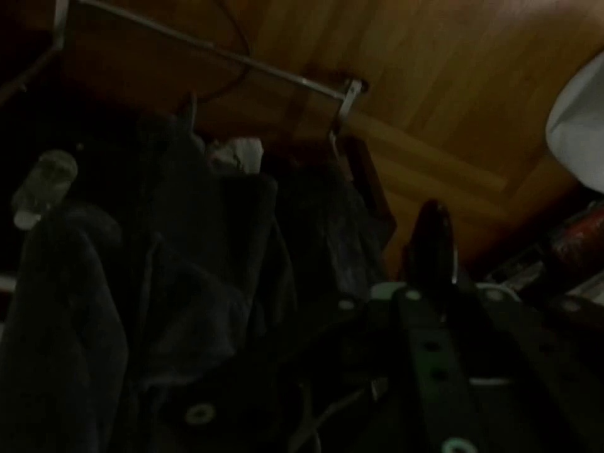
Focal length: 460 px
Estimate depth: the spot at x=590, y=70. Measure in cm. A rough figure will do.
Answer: 141 centimetres
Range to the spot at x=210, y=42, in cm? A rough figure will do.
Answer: 122 centimetres
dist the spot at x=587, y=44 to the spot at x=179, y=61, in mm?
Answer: 1235 millimetres
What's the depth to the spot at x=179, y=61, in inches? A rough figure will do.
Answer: 51 inches
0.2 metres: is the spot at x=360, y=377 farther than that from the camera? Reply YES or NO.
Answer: NO
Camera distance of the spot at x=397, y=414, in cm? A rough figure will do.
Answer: 9 centimetres
